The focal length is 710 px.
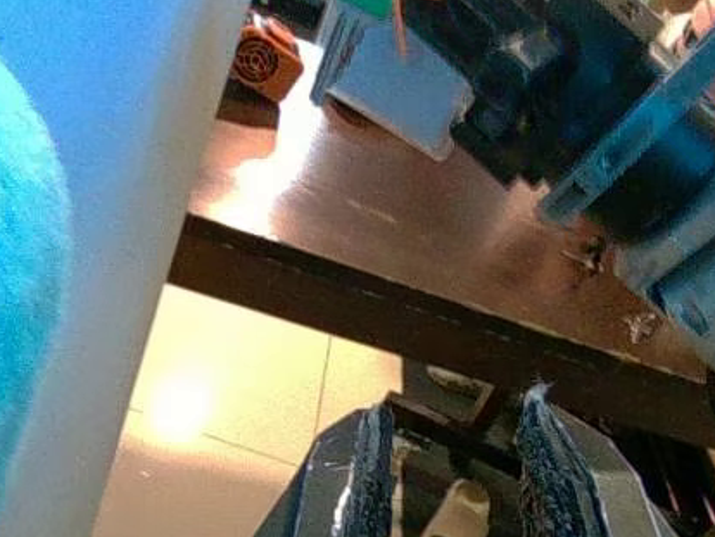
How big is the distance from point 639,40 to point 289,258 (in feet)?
1.211

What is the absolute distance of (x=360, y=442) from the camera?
0.099 metres

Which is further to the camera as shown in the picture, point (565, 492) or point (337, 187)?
point (337, 187)

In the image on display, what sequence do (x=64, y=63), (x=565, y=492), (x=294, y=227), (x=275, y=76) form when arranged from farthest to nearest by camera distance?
(x=275, y=76) → (x=294, y=227) → (x=64, y=63) → (x=565, y=492)

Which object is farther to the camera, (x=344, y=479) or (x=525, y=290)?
(x=525, y=290)

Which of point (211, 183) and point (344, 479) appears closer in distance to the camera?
point (344, 479)

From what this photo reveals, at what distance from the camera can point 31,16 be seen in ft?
0.492

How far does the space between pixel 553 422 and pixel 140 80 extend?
173 millimetres

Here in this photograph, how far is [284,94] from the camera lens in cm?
74.7

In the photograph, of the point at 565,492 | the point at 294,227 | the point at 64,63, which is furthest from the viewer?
the point at 294,227

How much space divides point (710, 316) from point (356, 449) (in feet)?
0.421

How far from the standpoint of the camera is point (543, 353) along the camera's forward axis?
0.589 m

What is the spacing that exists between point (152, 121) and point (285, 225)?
1.034ft

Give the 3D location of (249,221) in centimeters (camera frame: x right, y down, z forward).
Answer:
(-7.9, -3.4, 52.1)

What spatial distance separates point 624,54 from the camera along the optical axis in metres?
0.176

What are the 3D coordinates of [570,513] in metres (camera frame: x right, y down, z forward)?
(0.026, 0.030, 0.083)

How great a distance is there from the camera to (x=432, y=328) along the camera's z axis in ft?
1.854

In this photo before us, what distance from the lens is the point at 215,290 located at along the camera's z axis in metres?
0.529

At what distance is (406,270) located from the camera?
56.3 centimetres

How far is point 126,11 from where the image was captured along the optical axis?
0.670 feet

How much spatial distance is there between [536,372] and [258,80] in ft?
1.329

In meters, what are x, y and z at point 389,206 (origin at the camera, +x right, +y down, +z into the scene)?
(0.030, -0.056, 0.646)

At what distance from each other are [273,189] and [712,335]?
0.435 meters
